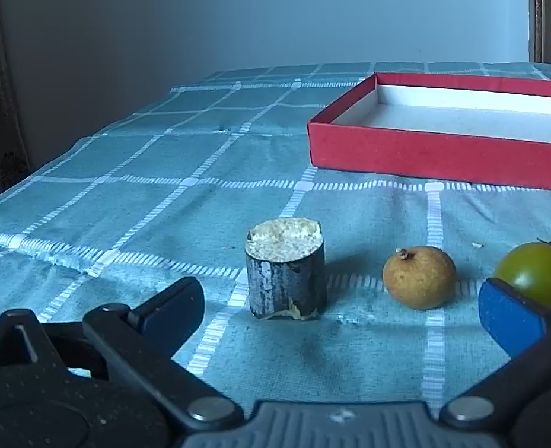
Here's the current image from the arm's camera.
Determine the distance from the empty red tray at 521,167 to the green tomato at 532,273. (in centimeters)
about 13 centimeters

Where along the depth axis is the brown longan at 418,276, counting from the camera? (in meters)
about 0.17 meters

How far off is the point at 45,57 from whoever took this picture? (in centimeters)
about 88 centimeters

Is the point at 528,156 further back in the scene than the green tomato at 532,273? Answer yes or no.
yes

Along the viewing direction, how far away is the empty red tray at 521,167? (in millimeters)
about 247 millimeters

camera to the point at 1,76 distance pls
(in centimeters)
about 87 centimeters

